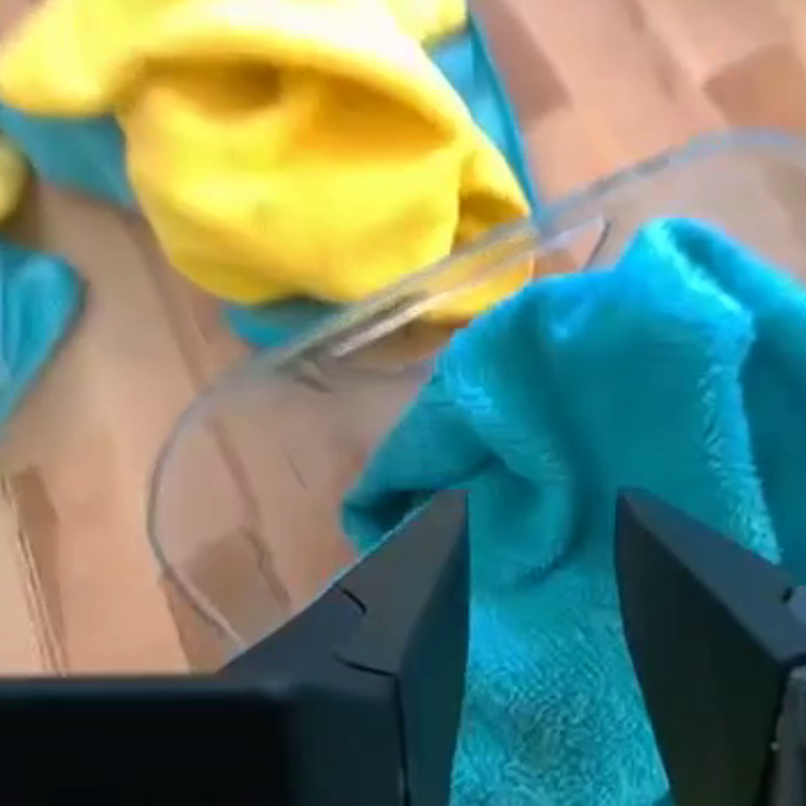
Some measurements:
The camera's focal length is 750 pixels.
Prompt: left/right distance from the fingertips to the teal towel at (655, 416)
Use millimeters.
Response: Right: 28 mm

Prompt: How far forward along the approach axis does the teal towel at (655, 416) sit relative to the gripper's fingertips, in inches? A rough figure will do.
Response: 2 in

